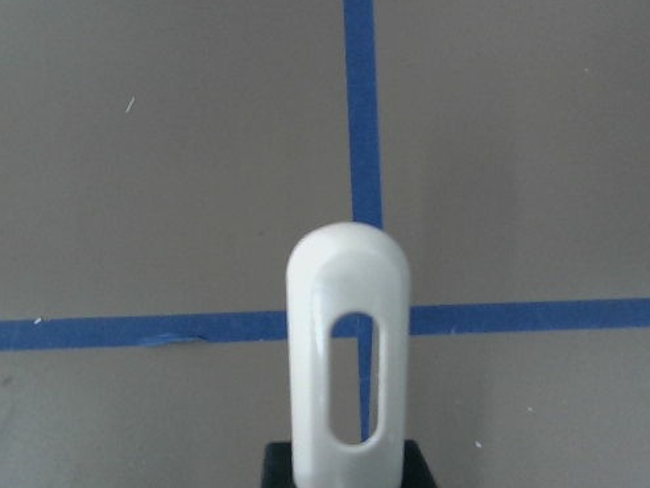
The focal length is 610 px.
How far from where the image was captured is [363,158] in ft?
0.666

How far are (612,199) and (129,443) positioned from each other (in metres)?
0.179

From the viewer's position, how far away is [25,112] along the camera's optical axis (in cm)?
19.6

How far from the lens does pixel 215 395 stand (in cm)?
19.8

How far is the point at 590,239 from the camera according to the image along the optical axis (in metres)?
0.208

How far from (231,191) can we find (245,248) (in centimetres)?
1.9

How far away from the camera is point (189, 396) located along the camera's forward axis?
0.198m

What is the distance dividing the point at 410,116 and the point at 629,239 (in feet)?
0.274

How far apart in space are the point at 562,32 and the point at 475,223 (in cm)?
7.0

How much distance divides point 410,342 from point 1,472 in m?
0.141

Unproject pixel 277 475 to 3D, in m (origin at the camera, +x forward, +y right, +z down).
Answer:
(0.137, -0.011, 0.052)

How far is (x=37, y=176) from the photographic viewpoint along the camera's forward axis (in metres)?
0.196

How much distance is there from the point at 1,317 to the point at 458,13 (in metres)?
0.180

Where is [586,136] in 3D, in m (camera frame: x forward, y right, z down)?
(0.208, 0.086, -0.036)

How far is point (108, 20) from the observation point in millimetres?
198

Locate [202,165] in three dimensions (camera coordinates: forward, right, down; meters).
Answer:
(0.199, -0.040, -0.026)

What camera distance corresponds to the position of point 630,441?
0.208 meters

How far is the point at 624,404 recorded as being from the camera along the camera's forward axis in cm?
20.8
